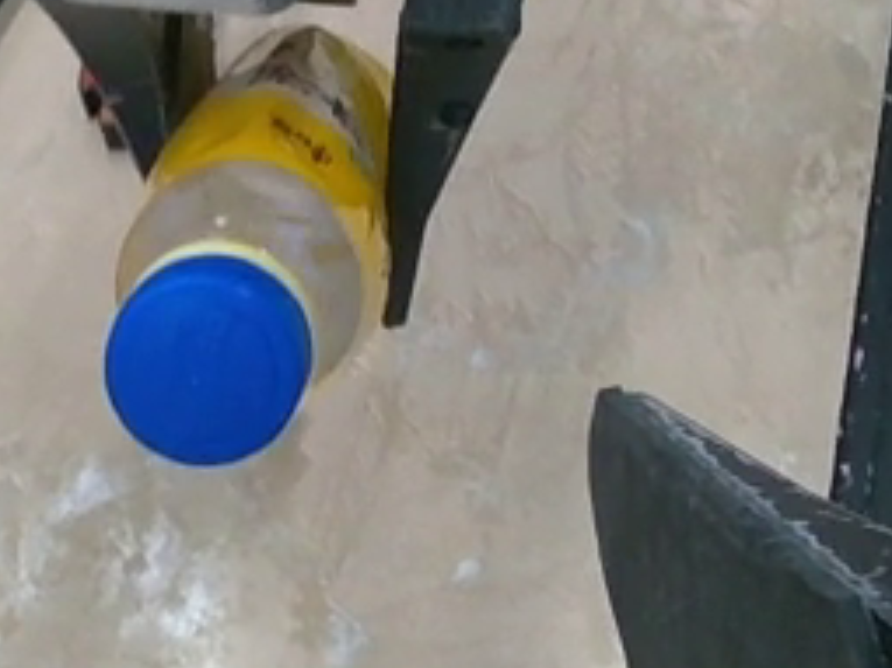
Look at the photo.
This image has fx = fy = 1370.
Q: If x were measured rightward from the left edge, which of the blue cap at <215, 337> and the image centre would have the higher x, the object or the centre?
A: the centre
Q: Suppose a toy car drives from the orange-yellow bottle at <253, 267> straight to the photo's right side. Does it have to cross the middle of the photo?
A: yes
